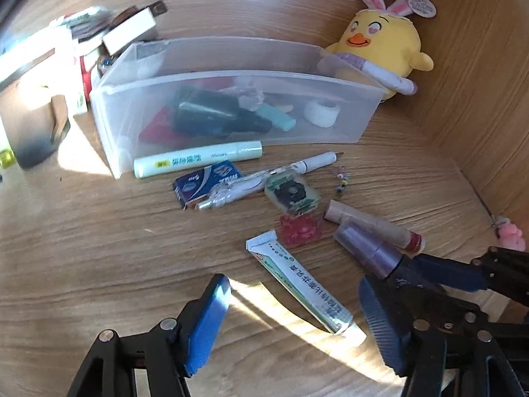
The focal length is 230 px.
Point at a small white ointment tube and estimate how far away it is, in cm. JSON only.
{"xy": [332, 314], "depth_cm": 11.5}
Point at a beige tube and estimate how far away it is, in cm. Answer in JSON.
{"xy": [338, 212], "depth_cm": 16.6}
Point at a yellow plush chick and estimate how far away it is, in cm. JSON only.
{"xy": [381, 42], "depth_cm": 25.7}
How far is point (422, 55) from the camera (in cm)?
23.8
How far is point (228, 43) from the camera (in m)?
0.219
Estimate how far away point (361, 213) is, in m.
0.167
